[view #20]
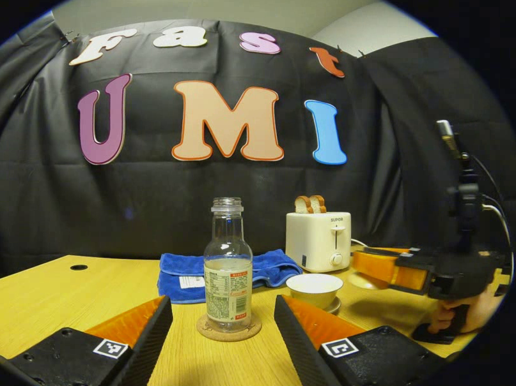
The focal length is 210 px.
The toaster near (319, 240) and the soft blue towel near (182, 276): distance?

12.3in

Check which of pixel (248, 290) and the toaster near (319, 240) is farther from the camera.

the toaster near (319, 240)

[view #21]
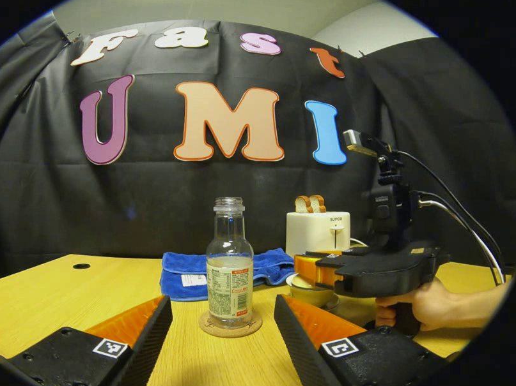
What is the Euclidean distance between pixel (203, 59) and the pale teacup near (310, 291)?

32.9in

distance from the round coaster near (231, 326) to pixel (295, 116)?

28.2in

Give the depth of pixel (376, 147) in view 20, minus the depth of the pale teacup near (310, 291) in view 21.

22.1in

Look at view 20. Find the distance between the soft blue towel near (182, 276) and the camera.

13.9in

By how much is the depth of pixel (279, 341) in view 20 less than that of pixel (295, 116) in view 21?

19.6in

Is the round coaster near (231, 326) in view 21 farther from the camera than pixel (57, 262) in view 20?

no

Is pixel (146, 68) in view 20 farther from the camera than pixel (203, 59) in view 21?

no

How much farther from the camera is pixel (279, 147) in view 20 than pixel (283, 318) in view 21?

20.7in

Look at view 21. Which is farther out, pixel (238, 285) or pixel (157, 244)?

pixel (157, 244)

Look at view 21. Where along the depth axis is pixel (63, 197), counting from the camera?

17.1in

